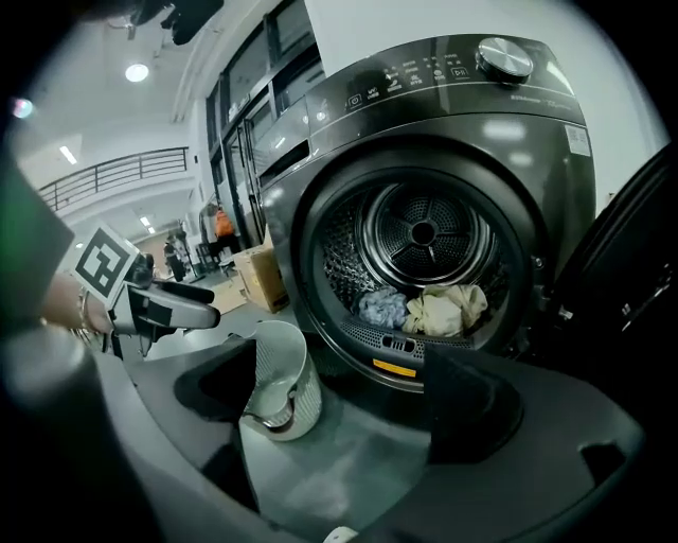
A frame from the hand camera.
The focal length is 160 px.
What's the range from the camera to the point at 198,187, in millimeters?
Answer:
2871 mm.
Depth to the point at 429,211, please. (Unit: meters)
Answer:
0.56 m.
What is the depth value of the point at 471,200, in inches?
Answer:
6 in.
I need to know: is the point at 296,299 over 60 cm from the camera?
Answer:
No.
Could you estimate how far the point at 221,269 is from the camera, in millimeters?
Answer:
2891 mm.
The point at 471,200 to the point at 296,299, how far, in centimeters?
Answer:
42 cm.
